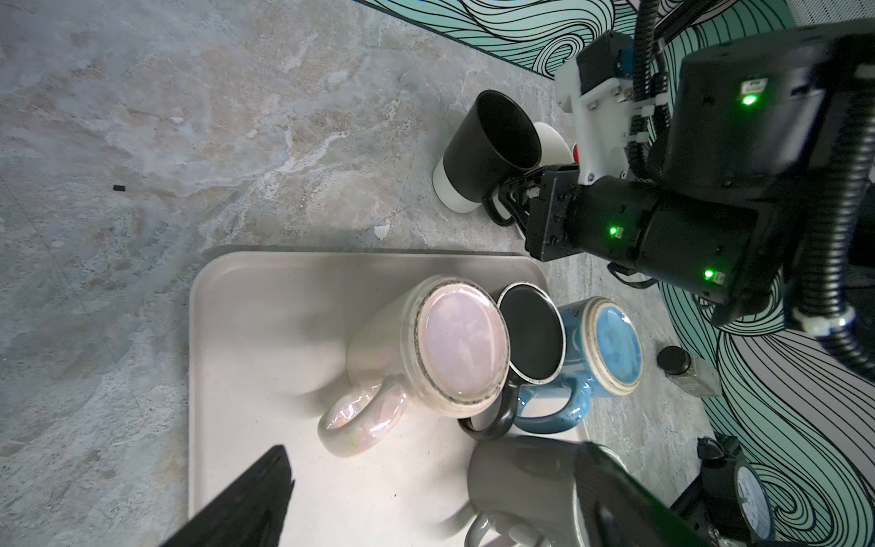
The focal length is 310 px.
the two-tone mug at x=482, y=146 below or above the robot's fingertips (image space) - above
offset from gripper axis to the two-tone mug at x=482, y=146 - 5cm to the right, 6cm up
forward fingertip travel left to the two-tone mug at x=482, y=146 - 27cm
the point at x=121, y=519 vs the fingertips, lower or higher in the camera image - lower
